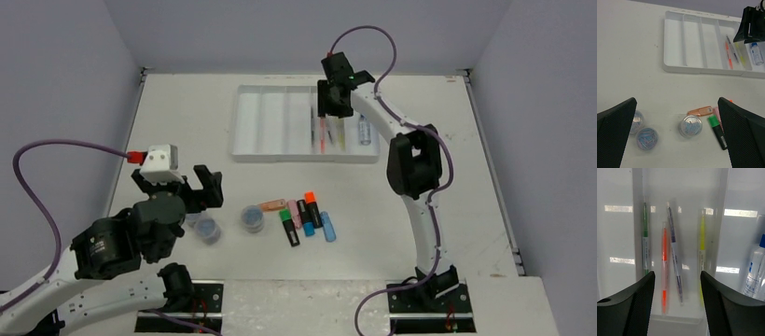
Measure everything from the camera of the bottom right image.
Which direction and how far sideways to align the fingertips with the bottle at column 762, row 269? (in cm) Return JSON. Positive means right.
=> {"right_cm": 11.0}
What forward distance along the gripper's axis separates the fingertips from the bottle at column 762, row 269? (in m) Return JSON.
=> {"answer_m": 0.016}
